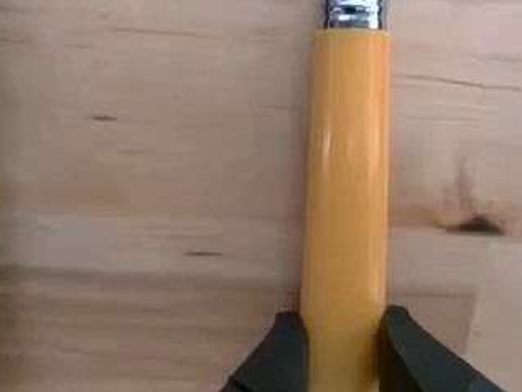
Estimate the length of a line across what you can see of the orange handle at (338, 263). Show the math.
Real size: about 1.6 cm
Edge pixels: (303, 262), (385, 265)
Apparent size = sqrt((385 - 303)^2 + (265 - 262)^2) = 82 px
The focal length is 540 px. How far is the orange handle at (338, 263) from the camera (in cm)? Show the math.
Depth = focal length * real size / apparent size = 540 * 1.6 / 82 = 10.5 cm
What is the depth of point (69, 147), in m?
0.108
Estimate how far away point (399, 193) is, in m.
0.111
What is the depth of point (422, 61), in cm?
10.4
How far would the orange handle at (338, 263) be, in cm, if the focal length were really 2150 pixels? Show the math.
Depth = focal length * real size / apparent size = 2150 * 1.6 / 82 = 42.0 cm
